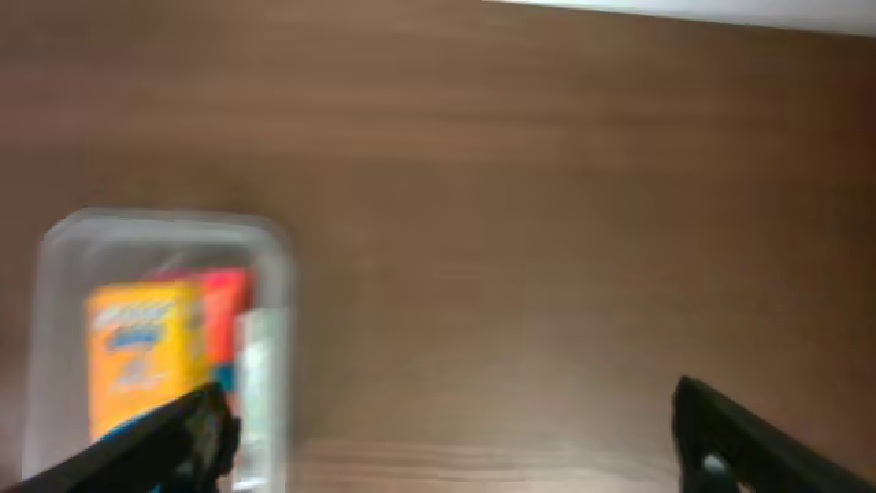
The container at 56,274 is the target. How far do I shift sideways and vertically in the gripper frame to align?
left 234 millimetres / down 58 millimetres

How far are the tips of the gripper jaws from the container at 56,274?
~293 millimetres

